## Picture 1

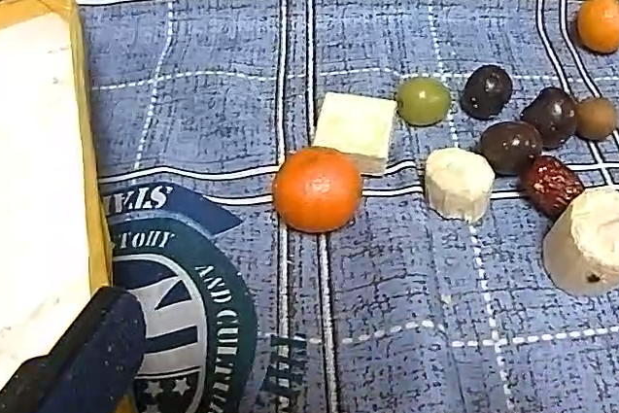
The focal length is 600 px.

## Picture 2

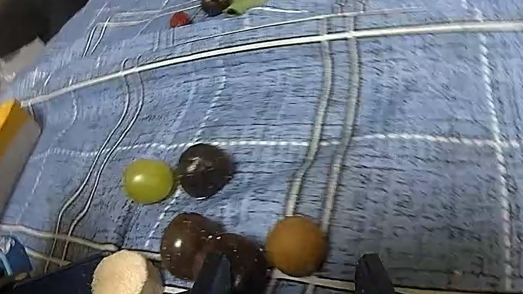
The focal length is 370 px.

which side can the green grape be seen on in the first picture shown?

Right.

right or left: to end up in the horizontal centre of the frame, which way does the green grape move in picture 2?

Right.

